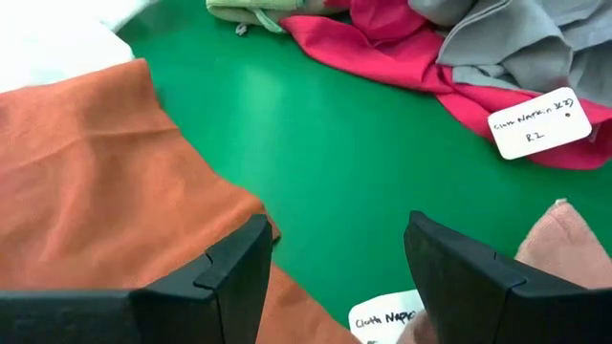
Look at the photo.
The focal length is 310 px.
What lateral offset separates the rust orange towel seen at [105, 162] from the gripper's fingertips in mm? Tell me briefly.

It's 128 mm left.

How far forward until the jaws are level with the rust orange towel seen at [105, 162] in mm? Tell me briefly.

The rust orange towel seen at [105, 162]: 73 mm.

